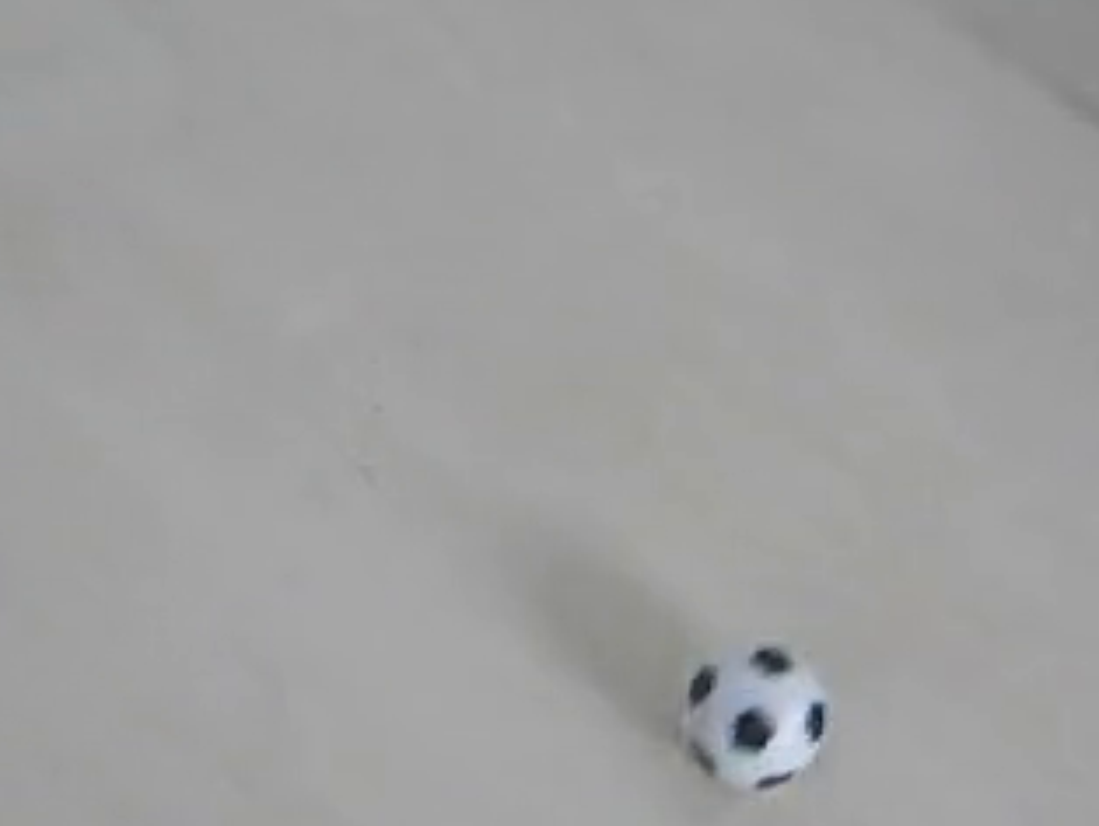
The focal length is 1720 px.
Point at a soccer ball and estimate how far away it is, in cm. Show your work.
Position in the image: (757, 701)
Opposite edges: (684, 717), (824, 717)
Size in pixels = 824 − 684 = 140 px
Real size ≈ 3.5 cm
Distance = focal length × real size / size in pixels = 1720 × 3.5 / 140 = 43.0 cm
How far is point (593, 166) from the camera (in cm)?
57.1
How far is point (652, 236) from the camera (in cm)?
55.4
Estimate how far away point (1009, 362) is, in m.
0.53
